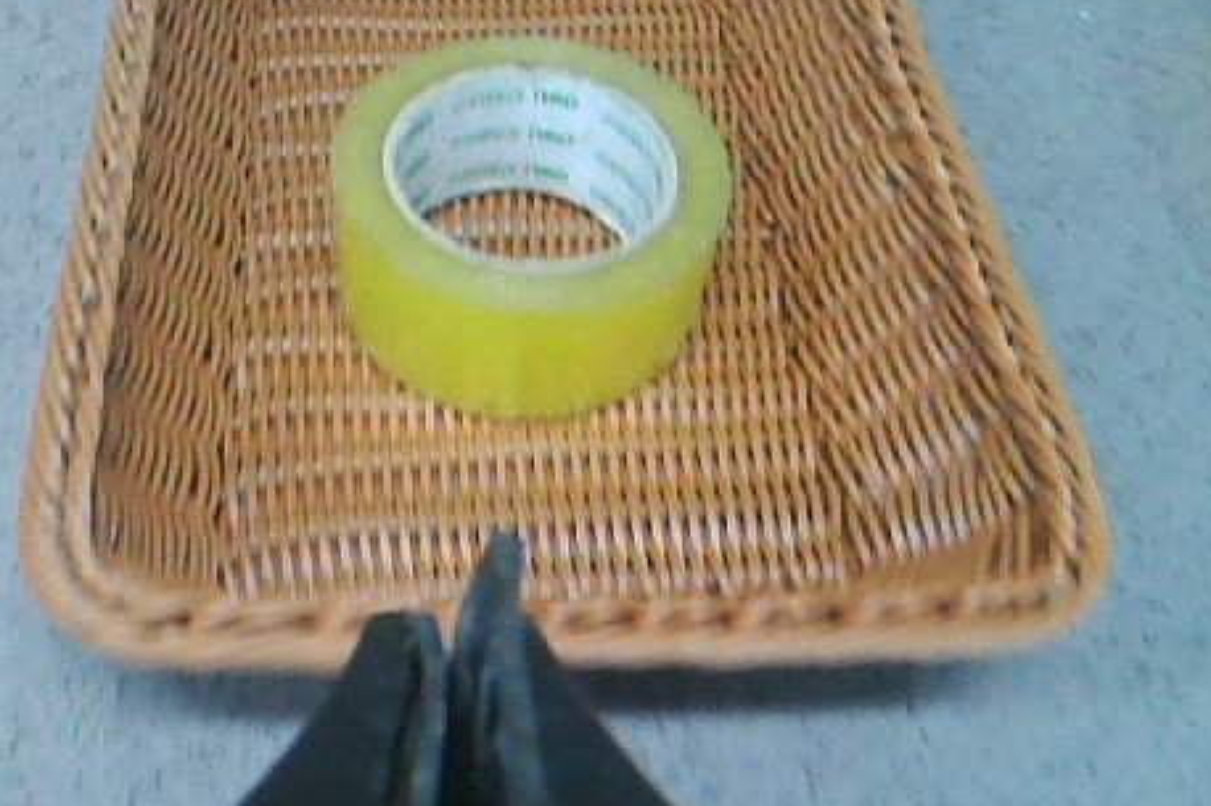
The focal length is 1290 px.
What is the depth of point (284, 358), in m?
0.381
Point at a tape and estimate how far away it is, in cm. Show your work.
Location: (495, 334)
Edges: (337, 227), (723, 227)
Apparent size = 723 − 337 = 386 px
Real size ≈ 10.3 cm
Distance from the camera = focal length × real size / apparent size = 1290 × 10.3 / 386 = 34.4 cm
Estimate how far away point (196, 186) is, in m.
0.391
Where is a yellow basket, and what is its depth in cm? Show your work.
Location: (852, 474)
Edges: (67, 253), (1003, 253)
Apparent size = 1003 − 67 = 936 px
Real size ≈ 24.2 cm
Distance from the camera = focal length × real size / apparent size = 1290 × 24.2 / 936 = 33.4 cm
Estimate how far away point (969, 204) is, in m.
0.355
